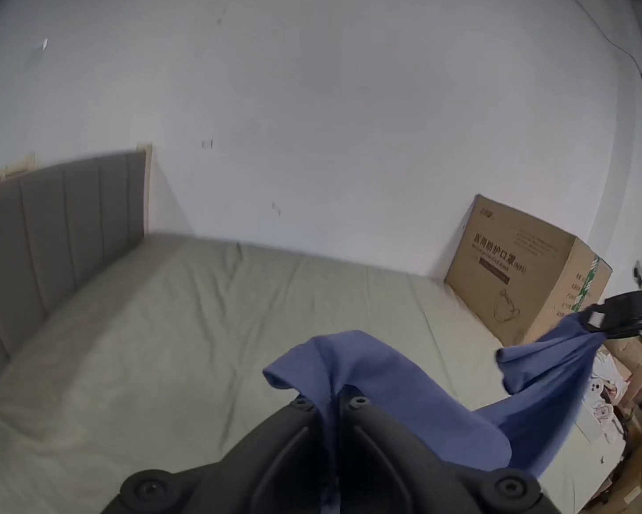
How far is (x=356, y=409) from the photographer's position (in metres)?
0.08

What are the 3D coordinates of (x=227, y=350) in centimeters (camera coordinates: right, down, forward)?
(-20.1, 19.5, 48.9)

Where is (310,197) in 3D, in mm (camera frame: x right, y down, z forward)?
(-46, -249, 1041)

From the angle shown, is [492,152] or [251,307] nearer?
[251,307]

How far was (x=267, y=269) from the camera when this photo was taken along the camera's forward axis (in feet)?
2.90

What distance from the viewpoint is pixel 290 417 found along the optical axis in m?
0.08

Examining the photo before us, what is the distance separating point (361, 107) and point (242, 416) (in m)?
1.09

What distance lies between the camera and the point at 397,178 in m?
1.05

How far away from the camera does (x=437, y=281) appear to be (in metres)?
1.23

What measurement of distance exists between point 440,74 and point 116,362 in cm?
148.0

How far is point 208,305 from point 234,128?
0.70m

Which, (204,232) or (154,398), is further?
(204,232)

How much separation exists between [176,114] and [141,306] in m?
0.78

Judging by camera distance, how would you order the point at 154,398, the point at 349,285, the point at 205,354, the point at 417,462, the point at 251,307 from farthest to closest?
the point at 349,285 > the point at 251,307 > the point at 205,354 > the point at 154,398 > the point at 417,462

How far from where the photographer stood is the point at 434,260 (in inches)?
48.25

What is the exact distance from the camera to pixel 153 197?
938 mm

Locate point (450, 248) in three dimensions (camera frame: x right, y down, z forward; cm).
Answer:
(67.6, -5.8, 121.0)

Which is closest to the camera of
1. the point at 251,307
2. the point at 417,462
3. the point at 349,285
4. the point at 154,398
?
the point at 417,462

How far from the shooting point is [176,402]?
33.9 cm

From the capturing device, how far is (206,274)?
2.473 ft

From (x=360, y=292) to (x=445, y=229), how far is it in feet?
2.04

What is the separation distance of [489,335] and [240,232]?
3.670 ft

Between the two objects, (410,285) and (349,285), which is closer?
(349,285)
